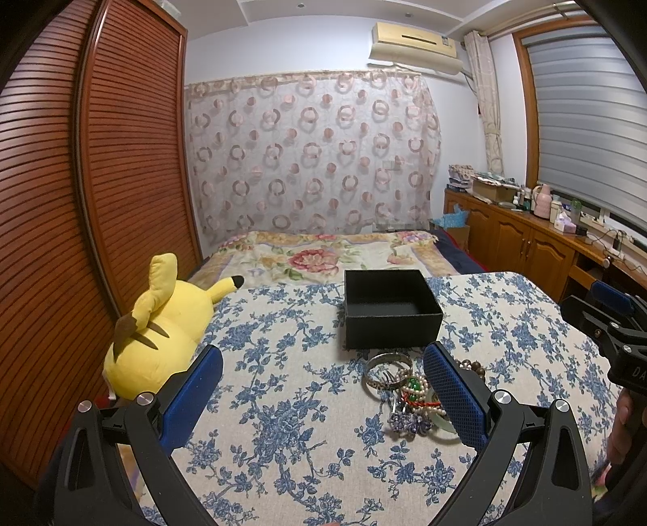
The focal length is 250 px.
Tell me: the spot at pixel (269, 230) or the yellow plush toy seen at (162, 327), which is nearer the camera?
The yellow plush toy seen at (162, 327)
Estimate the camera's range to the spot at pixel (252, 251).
1.33 meters
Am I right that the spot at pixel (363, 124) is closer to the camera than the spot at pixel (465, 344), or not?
No
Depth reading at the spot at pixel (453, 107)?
1.76 meters
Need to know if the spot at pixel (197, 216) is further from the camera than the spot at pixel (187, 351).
Yes
